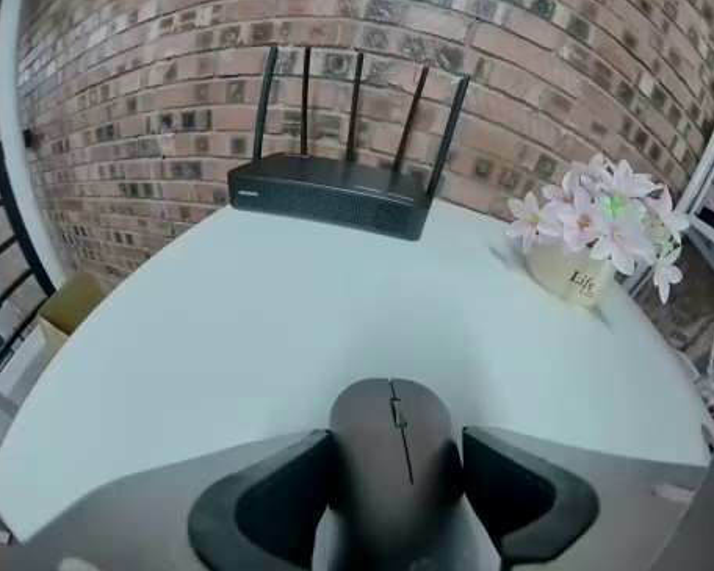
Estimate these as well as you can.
<question>Give me the depth of the dark grey mouse at (393, 448). Report lengths in inches.</question>
<answer>approx. 3.6 in</answer>
<question>Which is further off, the surface at (238, 449) or the surface at (282, 157)?</question>
<answer>the surface at (282, 157)</answer>
<question>Q: distance between the surface at (392, 341) and the surface at (403, 432)? Report lengths in inches.</question>
<answer>approx. 2.6 in</answer>
<question>Tell me the distance from the viewpoint to the surface at (392, 341). Report lengths in inches.</question>
<answer>approx. 6.1 in</answer>
<question>Could you check which is nearer to the camera, the surface at (403, 432) or the surface at (384, 114)?</question>
<answer>the surface at (403, 432)</answer>
